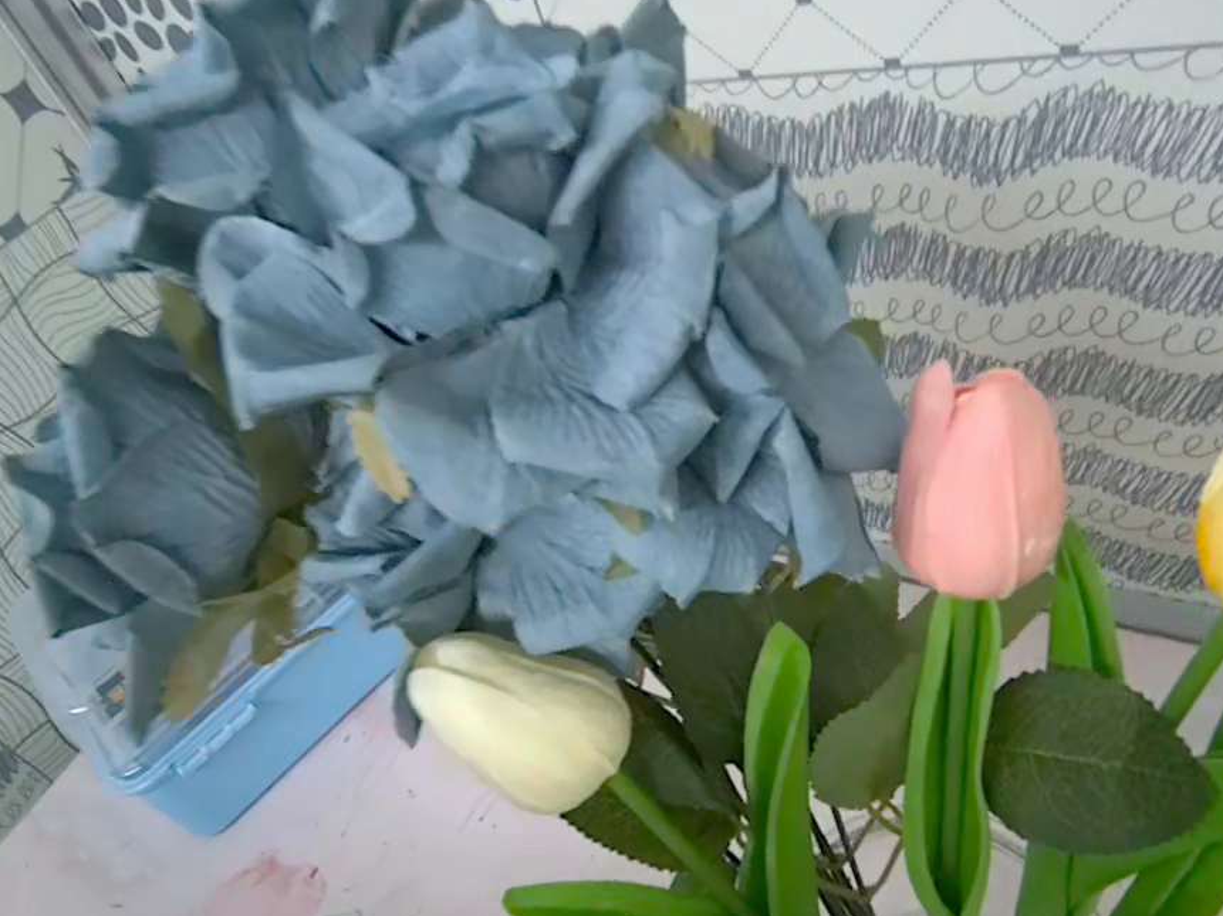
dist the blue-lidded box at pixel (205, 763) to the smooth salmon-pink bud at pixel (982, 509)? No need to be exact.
0.51 meters
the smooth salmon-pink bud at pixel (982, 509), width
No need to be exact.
0.03 meters
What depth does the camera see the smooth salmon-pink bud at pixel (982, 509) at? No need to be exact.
0.18 meters
